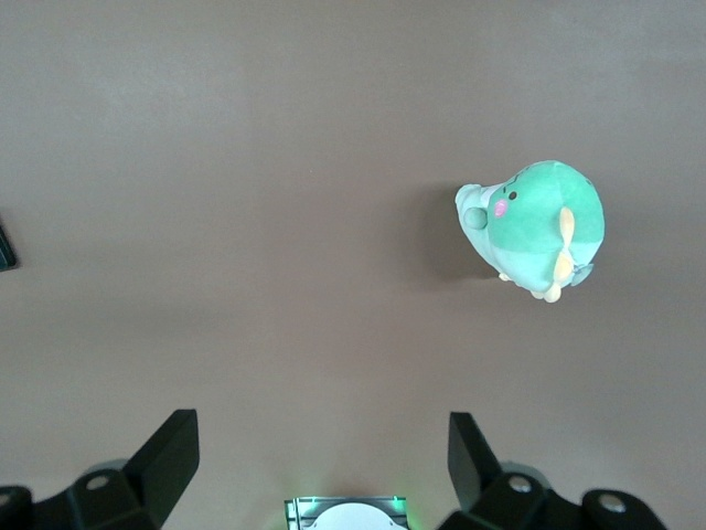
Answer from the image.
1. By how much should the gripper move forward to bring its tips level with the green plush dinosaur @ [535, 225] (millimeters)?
The green plush dinosaur @ [535, 225]: 228 millimeters.
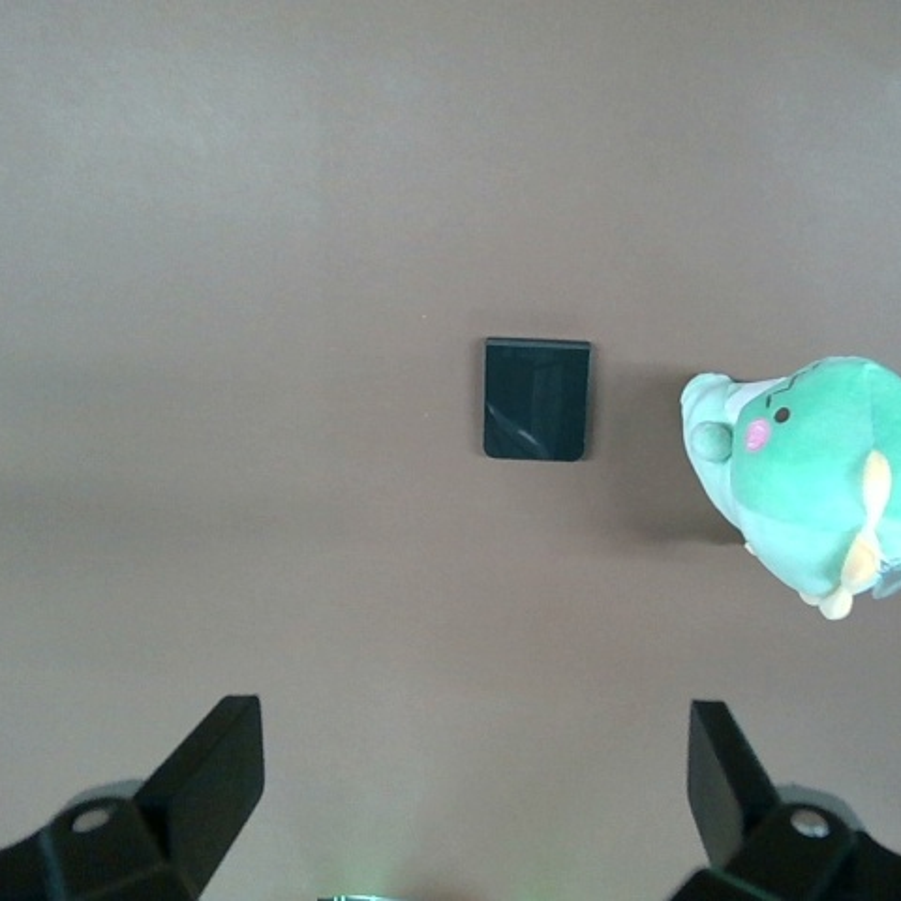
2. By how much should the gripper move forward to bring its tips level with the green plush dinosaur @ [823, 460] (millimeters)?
The green plush dinosaur @ [823, 460]: 185 millimeters.
